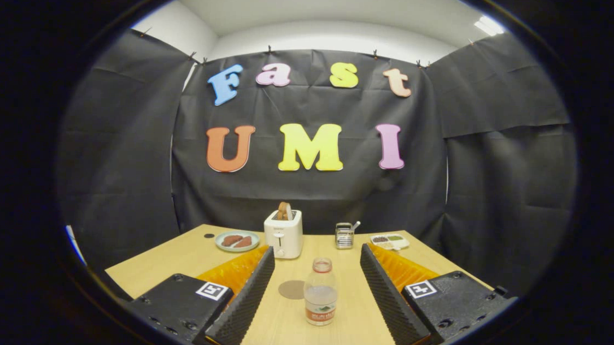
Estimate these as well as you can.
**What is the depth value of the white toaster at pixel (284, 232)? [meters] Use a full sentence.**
From where the picture was taken, the white toaster at pixel (284, 232) is about 0.575 m away.

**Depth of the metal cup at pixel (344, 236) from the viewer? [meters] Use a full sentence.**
From the lens, the metal cup at pixel (344, 236) is about 0.676 m away.

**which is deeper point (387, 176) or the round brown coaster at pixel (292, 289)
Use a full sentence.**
Between point (387, 176) and the round brown coaster at pixel (292, 289), the one lying at greater depth is point (387, 176).

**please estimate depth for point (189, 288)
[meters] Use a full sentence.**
Along the camera's viewing axis, point (189, 288) is 0.057 m out.

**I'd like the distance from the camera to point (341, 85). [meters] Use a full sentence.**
The distance between the camera and point (341, 85) comes out to 1.022 m.

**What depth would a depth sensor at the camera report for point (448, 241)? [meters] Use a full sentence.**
From where the picture was taken, point (448, 241) is about 0.826 m away.

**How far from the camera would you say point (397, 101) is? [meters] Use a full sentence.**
Point (397, 101) sits 0.998 m from the camera.

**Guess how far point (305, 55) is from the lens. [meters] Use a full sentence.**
Point (305, 55) is at a depth of 1.049 m.

